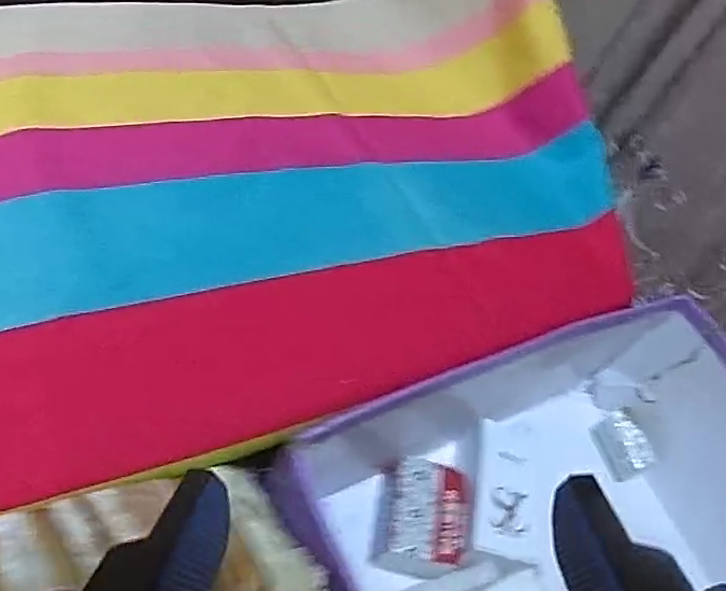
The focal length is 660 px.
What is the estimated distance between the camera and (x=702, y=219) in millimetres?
968

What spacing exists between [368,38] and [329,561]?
36.2 centimetres

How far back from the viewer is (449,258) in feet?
1.097

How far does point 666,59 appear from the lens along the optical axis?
91.0cm

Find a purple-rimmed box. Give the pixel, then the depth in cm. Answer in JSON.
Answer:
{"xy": [706, 500], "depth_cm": 40.6}

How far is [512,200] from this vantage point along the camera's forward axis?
39.6 cm

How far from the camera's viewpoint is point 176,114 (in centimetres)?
32.2

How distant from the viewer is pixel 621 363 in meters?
0.446

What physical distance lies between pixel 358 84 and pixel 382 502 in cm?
25.3

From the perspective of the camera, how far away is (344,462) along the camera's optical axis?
291mm

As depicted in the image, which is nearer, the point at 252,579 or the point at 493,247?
the point at 252,579

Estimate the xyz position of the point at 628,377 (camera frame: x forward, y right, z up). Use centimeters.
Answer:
(44.5, 18.9, -5.8)

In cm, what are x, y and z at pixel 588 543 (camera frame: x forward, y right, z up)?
(9.4, 3.5, -3.8)

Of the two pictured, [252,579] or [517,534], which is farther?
[517,534]

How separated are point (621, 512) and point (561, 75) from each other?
302 mm

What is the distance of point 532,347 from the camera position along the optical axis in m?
0.308

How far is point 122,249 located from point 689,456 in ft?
1.263

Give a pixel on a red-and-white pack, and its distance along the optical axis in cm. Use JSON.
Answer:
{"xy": [426, 517], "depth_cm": 32.3}

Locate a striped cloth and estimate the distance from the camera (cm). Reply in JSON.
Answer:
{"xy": [59, 123], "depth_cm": 28.6}

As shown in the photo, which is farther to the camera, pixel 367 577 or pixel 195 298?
pixel 367 577
